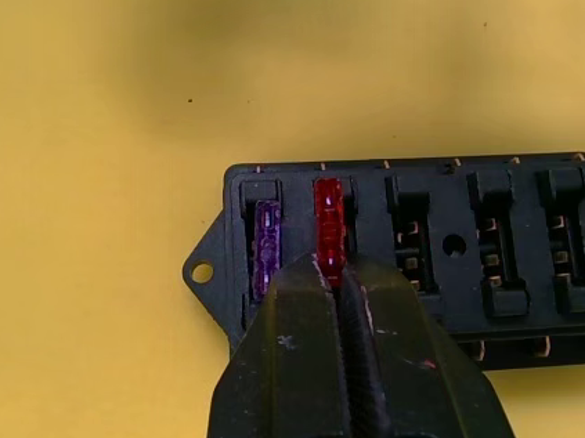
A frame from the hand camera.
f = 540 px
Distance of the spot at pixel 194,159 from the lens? 130 mm
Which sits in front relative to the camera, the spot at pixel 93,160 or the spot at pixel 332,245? the spot at pixel 332,245
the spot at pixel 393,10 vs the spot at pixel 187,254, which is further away the spot at pixel 393,10
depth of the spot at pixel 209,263 119 mm
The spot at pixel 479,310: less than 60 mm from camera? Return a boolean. false
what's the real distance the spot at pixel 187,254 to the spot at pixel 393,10 86 mm
